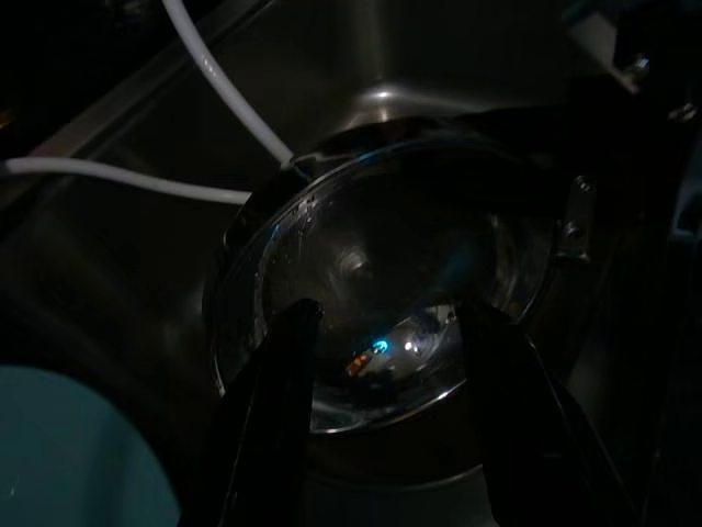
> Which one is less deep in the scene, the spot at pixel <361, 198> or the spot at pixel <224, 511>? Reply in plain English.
For the spot at pixel <361, 198> versus the spot at pixel <224, 511>, closer to the camera is the spot at pixel <224, 511>.
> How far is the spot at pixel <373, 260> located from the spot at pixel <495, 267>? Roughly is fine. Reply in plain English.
The estimated distance from the spot at pixel <495, 267> to the spot at pixel <373, 260> is 5 centimeters.
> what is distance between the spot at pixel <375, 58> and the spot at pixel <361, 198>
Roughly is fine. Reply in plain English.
The spot at pixel <375, 58> and the spot at pixel <361, 198> are 49 centimeters apart.
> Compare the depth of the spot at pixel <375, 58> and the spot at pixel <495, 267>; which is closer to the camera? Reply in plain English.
Looking at the spot at pixel <375, 58> and the spot at pixel <495, 267>, the camera sits closer to the spot at pixel <495, 267>.
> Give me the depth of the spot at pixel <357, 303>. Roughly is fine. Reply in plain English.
The photo places the spot at pixel <357, 303> at a depth of 16 centimeters.
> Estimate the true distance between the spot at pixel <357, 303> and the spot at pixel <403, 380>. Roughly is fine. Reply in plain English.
The vector from the spot at pixel <357, 303> to the spot at pixel <403, 380> has a length of 3 centimeters.
